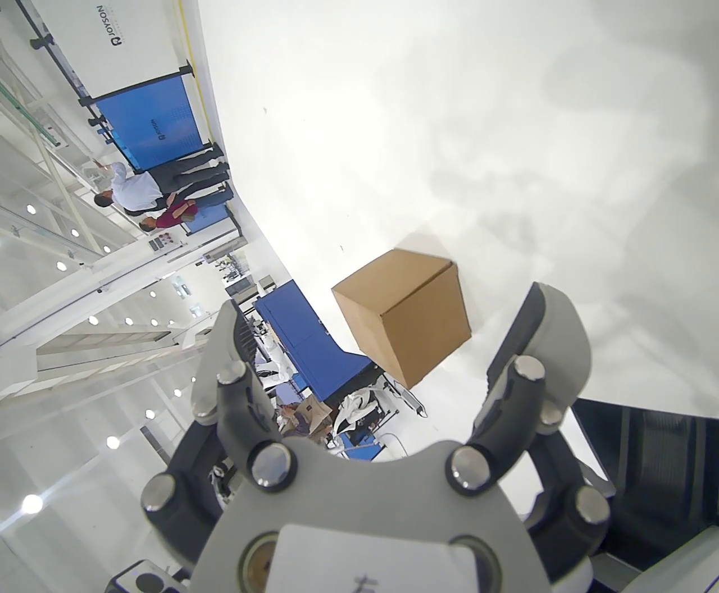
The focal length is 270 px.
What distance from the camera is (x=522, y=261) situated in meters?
0.171

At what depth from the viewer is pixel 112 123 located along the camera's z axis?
297.0 centimetres

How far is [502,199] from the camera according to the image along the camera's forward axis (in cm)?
15.9

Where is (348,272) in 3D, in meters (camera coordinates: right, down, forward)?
(-0.029, -0.022, 0.415)

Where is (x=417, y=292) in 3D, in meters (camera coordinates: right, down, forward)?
(0.038, 0.004, 0.206)

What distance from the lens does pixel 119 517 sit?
10.099ft

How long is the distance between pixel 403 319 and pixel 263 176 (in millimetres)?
439

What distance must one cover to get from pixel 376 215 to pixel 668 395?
0.802 feet

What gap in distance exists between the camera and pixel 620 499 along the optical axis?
1.804 feet

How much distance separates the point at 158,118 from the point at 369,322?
4.763m

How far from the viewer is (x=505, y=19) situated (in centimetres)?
11.1

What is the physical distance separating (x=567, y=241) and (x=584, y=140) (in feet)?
0.166

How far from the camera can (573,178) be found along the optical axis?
12.5cm

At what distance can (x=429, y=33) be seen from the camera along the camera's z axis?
0.140 metres

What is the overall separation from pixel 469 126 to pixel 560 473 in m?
0.163

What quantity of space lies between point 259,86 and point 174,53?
4.081 m

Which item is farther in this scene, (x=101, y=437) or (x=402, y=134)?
(x=101, y=437)

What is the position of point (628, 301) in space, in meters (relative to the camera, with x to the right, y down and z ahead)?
(0.132, 0.008, 0.133)

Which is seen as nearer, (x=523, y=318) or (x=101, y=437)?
(x=523, y=318)

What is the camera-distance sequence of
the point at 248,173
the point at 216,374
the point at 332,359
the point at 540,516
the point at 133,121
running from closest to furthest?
1. the point at 540,516
2. the point at 216,374
3. the point at 248,173
4. the point at 332,359
5. the point at 133,121

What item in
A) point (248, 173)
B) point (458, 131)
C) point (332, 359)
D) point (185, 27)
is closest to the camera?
point (458, 131)

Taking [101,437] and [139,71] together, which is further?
[101,437]

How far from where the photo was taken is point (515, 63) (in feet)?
0.386
